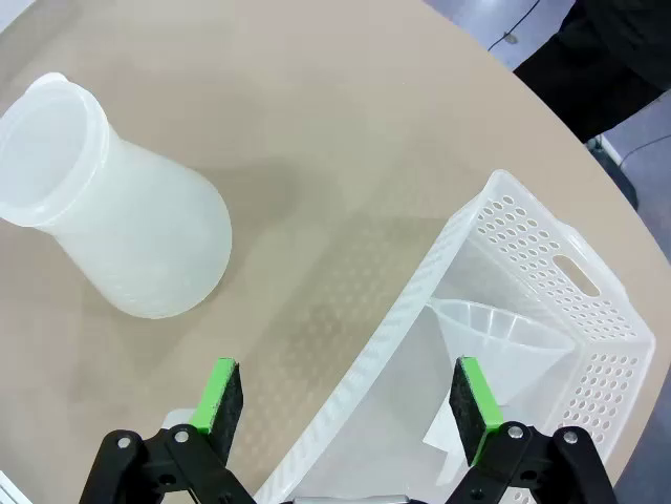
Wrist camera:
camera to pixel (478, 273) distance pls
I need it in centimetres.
28.2
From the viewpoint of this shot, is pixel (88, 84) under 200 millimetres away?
no
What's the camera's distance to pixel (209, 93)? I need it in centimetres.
26.2
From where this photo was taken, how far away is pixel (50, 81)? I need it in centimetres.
23.4
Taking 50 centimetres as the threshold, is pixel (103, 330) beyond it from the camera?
no
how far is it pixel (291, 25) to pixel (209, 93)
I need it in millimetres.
95
